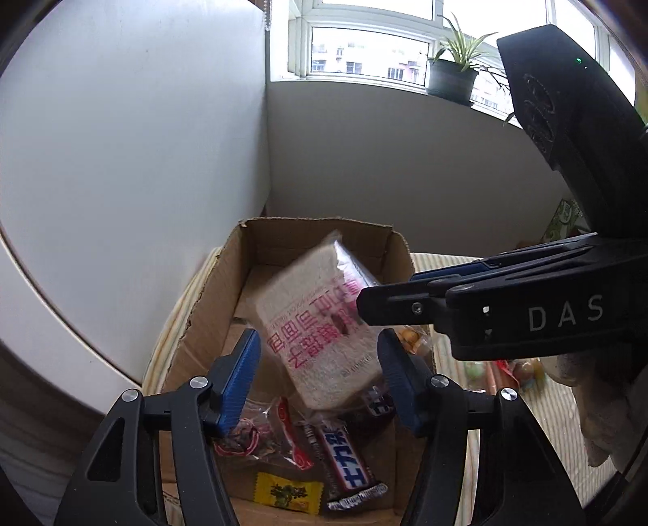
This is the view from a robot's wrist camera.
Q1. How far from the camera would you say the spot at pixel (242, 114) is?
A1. About 38.1 cm

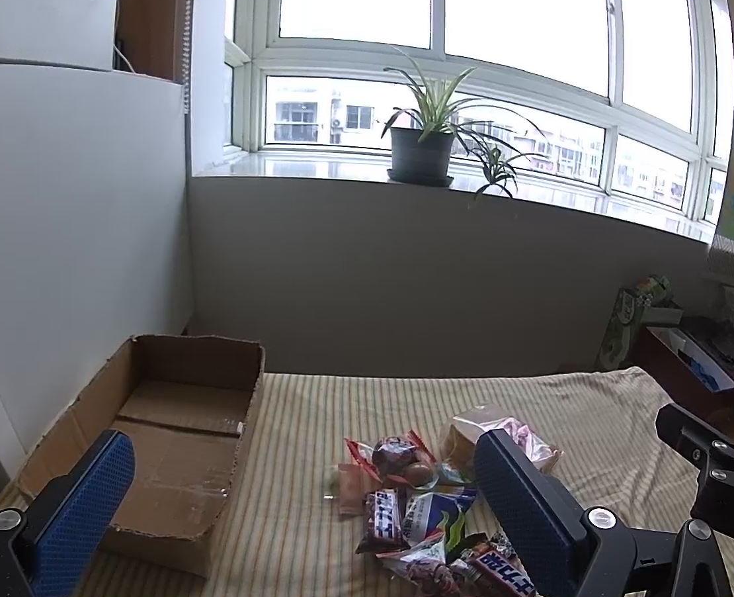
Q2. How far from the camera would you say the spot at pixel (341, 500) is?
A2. About 31.7 cm

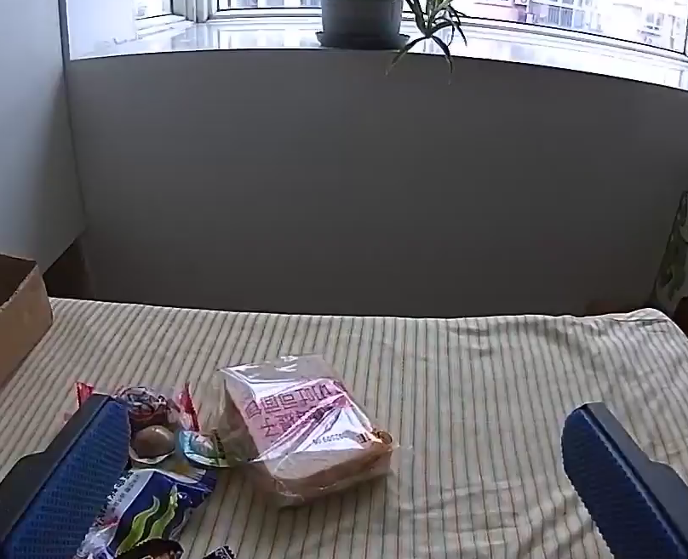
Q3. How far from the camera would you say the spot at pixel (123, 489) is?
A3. About 28.0 cm

